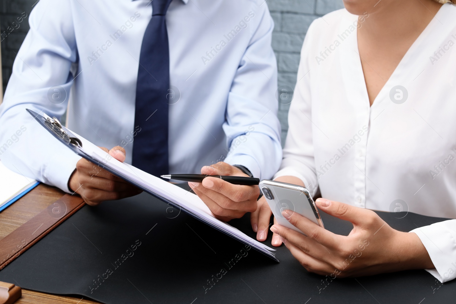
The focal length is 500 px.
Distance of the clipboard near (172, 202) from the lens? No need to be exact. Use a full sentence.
Measured from the camera, the clipboard near (172, 202) is 56 cm away.

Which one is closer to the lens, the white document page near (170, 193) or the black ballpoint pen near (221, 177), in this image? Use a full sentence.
Comparing how far the white document page near (170, 193) and the black ballpoint pen near (221, 177) are from the camera, the nearer is the white document page.

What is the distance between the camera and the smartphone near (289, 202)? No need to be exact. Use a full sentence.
Relative to the camera, the smartphone near (289, 202) sits at a depth of 59 cm.

